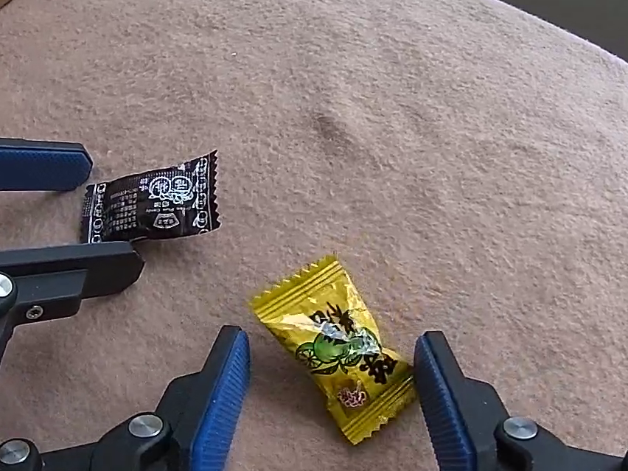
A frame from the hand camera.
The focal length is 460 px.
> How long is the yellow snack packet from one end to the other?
4.7 cm
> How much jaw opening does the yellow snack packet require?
2.2 cm
